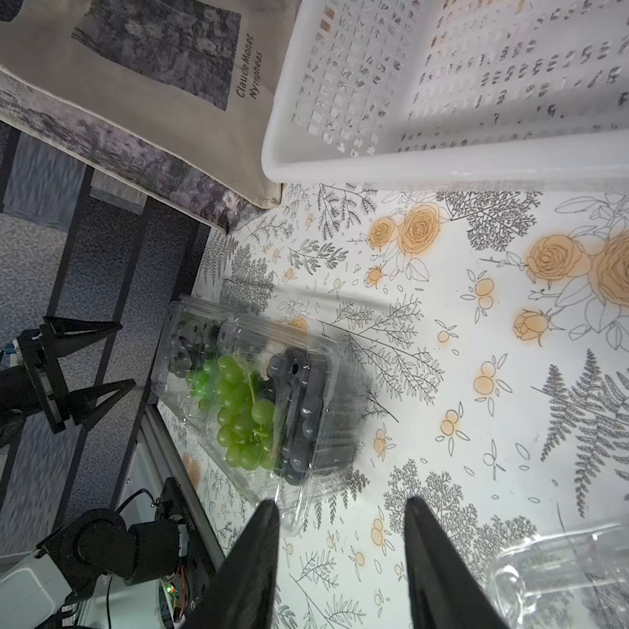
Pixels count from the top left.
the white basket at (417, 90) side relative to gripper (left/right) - Right
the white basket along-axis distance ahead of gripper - 0.304 metres
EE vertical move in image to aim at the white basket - Up
